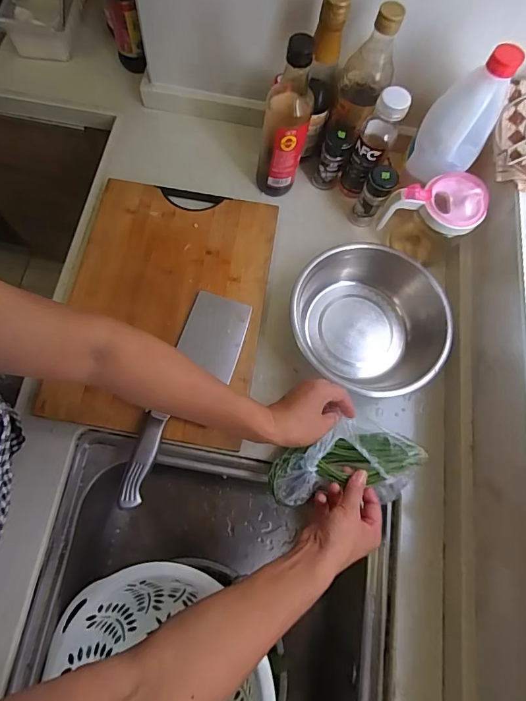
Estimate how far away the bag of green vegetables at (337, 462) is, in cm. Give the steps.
Edges: (272, 463), (426, 459)
Actual size across the line of sight ≈ 19.8 cm
Size in pixels = √((426 - 272)² + (463 - 459)²) = 154 px
Focal length ≈ 420 px
Distance = focal length · actual size / size in pixels = 420 · 19.8 / 154 = 54.0 cm
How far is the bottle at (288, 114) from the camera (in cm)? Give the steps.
Edges: (304, 32), (268, 195)
Actual size across the line of sight ≈ 23.9 cm
Size in pixels = √((304 - 268)² + (195 - 32)²) = 167 px
Distance = focal length · actual size / size in pixels = 420 · 23.9 / 167 = 60.1 cm
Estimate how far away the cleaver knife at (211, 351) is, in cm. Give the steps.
Edges: (221, 296), (134, 508)
Actual size across the line of sight ≈ 30.5 cm
Size in pixels = √((221 - 134)² + (508 - 296)²) = 229 px
Distance = focal length · actual size / size in pixels = 420 · 30.5 / 229 = 55.9 cm
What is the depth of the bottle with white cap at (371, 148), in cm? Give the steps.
Edges: (402, 87), (347, 196)
Actual size across the line of sight ≈ 18.4 cm
Size in pixels = √((402 - 347)² + (196 - 87)²) = 122 px
Distance = focal length · actual size / size in pixels = 420 · 18.4 / 122 = 63.3 cm
